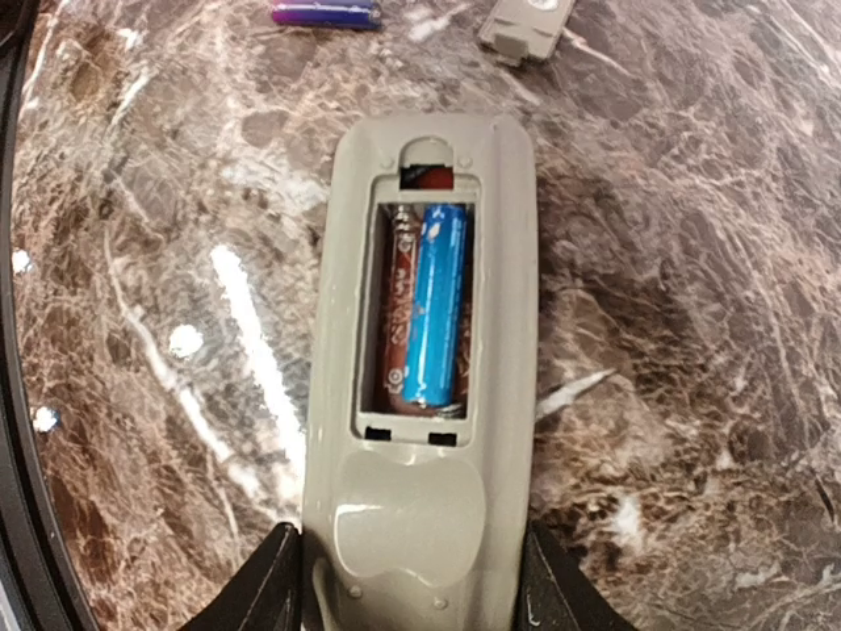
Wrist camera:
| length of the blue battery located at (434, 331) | 42 mm |
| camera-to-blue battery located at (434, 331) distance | 89 mm |
